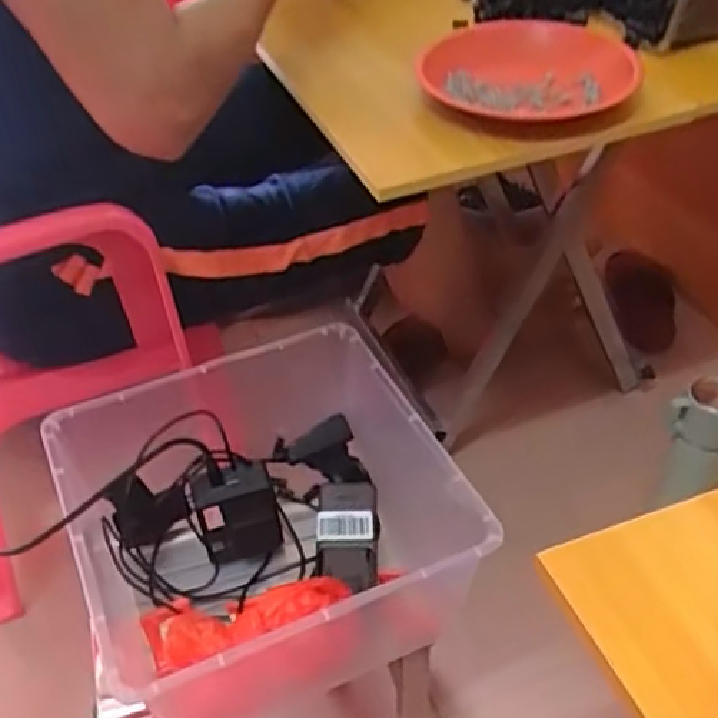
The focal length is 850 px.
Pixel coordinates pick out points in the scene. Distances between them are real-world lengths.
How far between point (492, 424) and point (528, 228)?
1.022 feet

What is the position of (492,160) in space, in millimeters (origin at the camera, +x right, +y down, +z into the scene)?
(114, -168, 726)

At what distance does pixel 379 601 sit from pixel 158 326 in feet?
1.198

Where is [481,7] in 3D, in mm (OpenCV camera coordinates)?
(145, -417, 1021)

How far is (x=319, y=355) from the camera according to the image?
834 millimetres

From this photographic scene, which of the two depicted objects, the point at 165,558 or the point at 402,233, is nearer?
the point at 165,558

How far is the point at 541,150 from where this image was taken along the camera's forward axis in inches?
28.39

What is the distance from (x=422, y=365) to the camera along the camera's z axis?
4.856 feet

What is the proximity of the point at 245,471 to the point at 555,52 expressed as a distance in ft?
1.660

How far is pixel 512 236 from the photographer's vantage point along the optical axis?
1.291 metres

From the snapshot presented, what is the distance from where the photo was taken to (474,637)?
904mm

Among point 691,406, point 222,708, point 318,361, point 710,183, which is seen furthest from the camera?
point 710,183

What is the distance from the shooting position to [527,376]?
4.442 ft

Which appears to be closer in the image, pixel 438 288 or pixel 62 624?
pixel 62 624

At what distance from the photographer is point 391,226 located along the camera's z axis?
0.930 meters

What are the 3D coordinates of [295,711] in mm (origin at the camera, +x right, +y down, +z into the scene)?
(-66, 368, 869)

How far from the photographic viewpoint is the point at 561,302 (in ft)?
4.245

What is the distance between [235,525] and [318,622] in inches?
8.15

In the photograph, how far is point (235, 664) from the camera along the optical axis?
22.22 inches

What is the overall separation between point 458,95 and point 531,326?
57.3cm

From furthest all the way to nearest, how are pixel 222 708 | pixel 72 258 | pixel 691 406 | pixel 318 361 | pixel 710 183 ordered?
pixel 710 183 → pixel 691 406 → pixel 318 361 → pixel 72 258 → pixel 222 708

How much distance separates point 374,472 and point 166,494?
228 mm

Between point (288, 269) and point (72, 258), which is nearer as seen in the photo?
point (72, 258)
